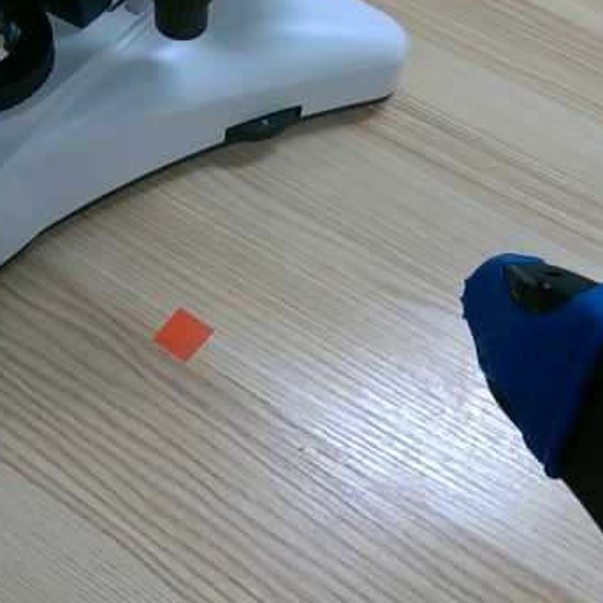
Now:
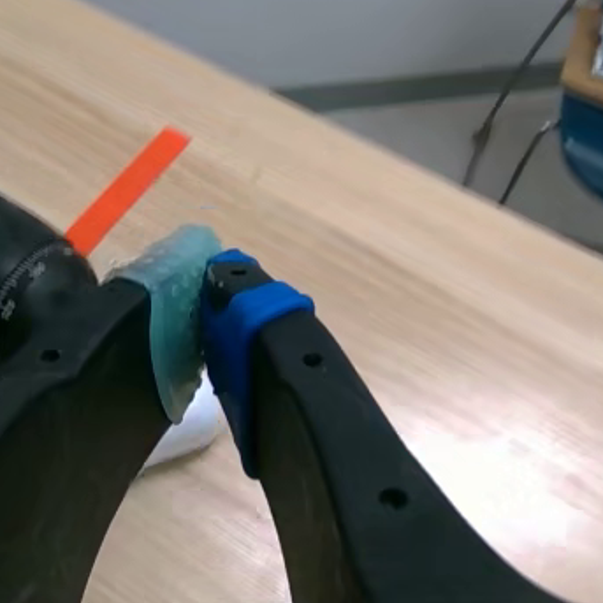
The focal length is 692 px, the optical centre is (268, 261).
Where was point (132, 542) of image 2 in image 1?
[322, 169]
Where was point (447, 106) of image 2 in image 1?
hidden
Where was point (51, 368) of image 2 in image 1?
on the gripper
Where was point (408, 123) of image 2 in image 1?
hidden
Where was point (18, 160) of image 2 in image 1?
out of view
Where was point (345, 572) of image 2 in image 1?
on the gripper
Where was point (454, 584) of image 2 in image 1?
on the gripper
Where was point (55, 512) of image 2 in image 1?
on the gripper
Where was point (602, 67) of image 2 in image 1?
out of view
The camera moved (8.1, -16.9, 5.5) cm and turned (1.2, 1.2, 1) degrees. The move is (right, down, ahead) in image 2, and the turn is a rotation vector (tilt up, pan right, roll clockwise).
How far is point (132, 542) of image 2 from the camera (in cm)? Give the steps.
Same point in image 1: (322, 169)
Lens distortion: small
Without the rotation = (322, 169) rotated by (-1.2, -1.2, -1) degrees = (306, 183)
Shift in y = 183 - 542 = -359 px
Pixels from centre = 183 - 261 = -78 px
Depth = (focal length * move down - pixels from centre * move ahead) / shift = (692 * (-16.9) - (-78) * 5.5) / (-359) = (-11694.8 - (-429)) / (-359) = -11265.8 / (-359) = 31.4 cm
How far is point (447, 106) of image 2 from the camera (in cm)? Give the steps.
Same point in image 1: hidden, so can't triangulate
Estimated depth: about 150.5 cm
